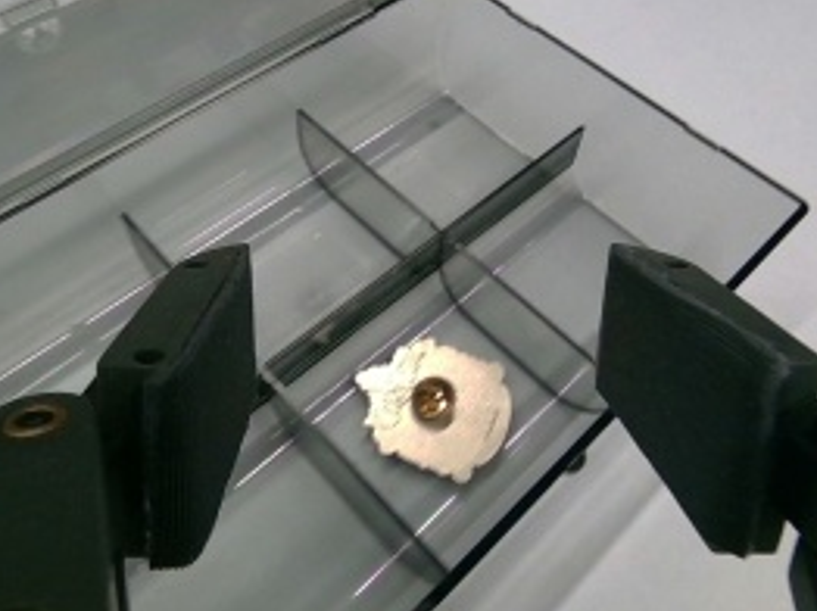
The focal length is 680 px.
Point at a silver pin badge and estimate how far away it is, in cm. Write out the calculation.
Location: (441, 400)
Edges: (355, 378), (508, 434)
Size in pixels = sqrt((508 - 355)^2 + (434 - 378)^2) = 163 px
True size ≈ 4.1 cm
Depth = focal length * true size / size in pixels = 680 * 4.1 / 163 = 17.1 cm
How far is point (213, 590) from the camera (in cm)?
15.1
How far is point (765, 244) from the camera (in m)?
0.155
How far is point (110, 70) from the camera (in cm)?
23.9
